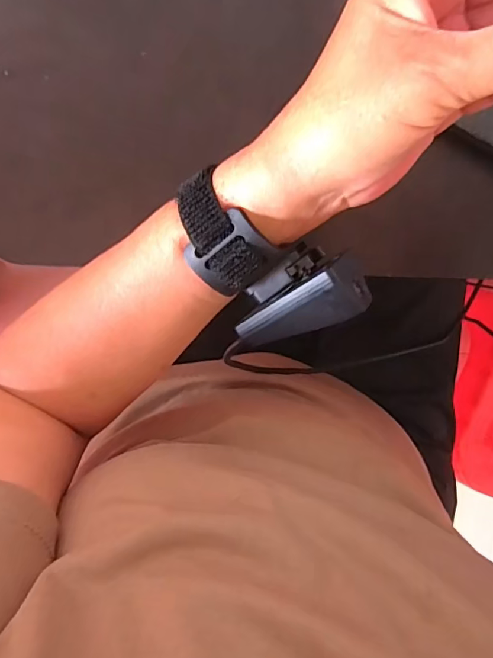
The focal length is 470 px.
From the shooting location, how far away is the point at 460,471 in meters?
0.637

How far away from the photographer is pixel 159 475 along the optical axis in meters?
0.220

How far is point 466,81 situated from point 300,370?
28.9 centimetres

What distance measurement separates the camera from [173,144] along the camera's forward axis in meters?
0.301

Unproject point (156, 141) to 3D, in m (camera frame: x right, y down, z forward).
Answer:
(-0.058, -0.121, 0.301)

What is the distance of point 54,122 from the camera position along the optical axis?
11.65 inches

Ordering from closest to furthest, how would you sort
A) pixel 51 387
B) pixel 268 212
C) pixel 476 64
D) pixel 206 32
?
1. pixel 476 64
2. pixel 268 212
3. pixel 51 387
4. pixel 206 32

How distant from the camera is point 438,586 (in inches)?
8.23

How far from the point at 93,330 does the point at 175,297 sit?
4.7cm

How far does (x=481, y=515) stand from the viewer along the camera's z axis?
116.7 centimetres

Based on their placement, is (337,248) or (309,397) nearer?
(337,248)

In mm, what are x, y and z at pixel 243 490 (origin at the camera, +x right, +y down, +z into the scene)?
(-1, 75, 217)

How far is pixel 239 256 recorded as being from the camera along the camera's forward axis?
20.5cm

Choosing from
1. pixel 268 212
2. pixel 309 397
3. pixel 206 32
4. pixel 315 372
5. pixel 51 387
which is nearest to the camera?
pixel 268 212

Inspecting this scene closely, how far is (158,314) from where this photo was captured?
0.232 meters

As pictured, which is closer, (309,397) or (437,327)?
(309,397)

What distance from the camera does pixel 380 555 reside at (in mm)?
213

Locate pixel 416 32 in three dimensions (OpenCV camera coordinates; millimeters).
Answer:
(60, -104, 163)

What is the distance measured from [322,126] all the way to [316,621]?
0.183 m

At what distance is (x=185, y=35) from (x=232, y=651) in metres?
0.320

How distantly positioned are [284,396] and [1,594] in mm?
234

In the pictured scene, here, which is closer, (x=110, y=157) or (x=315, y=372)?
(x=110, y=157)

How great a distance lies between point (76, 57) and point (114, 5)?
39 mm
